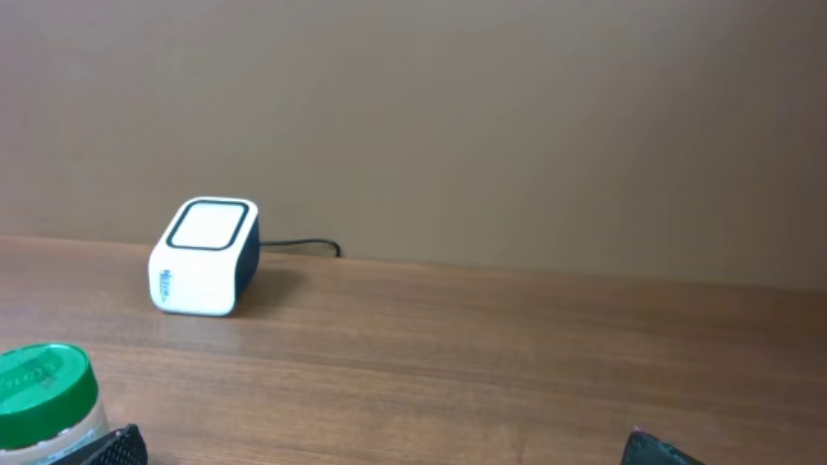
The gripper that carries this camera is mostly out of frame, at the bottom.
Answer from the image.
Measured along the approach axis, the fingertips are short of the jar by 0.125 m.
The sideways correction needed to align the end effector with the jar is 0.181 m to the left.
